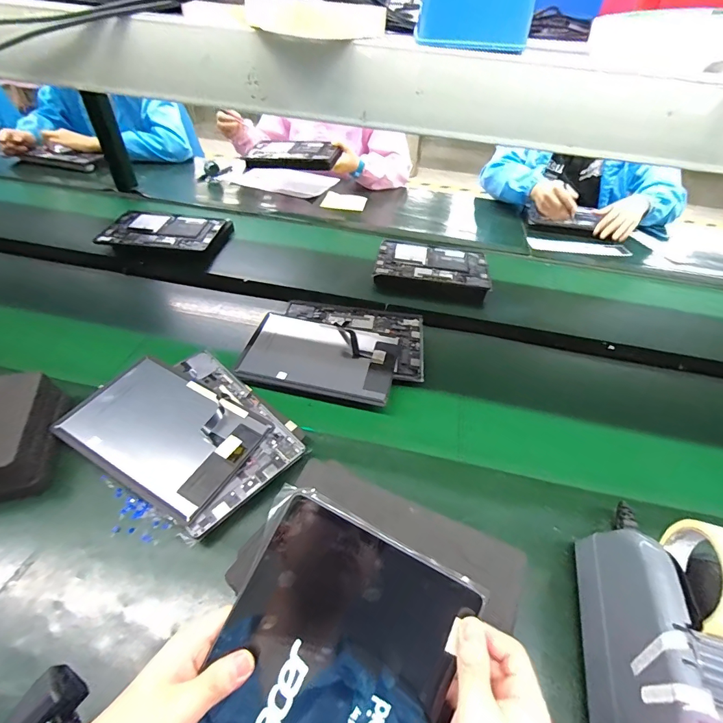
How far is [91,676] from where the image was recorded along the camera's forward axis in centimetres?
39.0

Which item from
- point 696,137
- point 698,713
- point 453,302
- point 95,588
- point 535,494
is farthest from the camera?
point 453,302

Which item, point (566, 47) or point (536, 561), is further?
point (536, 561)

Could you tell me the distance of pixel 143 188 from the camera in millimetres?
1271

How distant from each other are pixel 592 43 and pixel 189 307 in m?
0.764

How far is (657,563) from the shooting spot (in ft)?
1.181

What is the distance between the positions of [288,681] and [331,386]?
391mm

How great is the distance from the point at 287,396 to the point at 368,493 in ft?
0.762

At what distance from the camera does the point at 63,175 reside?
129.1 centimetres

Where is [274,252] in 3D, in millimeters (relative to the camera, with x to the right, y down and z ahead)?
(-227, -285, 1033)

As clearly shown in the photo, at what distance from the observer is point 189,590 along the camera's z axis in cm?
44.7

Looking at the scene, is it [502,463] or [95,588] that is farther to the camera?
[502,463]

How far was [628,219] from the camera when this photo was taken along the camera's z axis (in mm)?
1025

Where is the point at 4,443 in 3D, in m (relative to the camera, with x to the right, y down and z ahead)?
(-0.437, 0.101, 0.484)

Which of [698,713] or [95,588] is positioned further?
[95,588]

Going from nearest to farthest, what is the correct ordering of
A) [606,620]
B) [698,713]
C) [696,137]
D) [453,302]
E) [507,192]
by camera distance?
[696,137] < [698,713] < [606,620] < [453,302] < [507,192]

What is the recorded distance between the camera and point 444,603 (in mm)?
300

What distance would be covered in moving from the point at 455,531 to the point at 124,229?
100.1 centimetres

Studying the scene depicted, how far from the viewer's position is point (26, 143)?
1.286 m

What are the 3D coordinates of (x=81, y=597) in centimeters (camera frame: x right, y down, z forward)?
(-30.6, 25.8, 43.1)

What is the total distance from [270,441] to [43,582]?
28.9cm

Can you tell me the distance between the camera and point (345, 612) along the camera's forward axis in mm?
301

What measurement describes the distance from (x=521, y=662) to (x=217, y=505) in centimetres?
35.1
